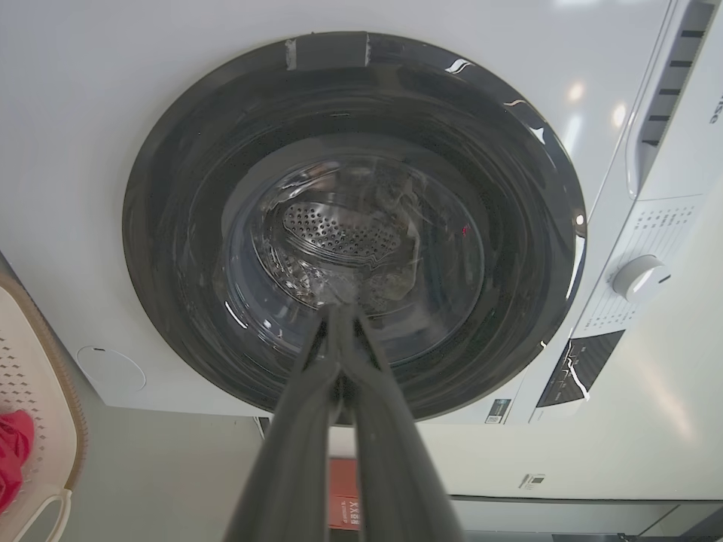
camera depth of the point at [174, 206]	350 millimeters
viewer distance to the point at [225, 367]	478 millimeters
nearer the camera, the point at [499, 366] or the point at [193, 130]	the point at [193, 130]
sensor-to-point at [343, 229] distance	434 millimeters
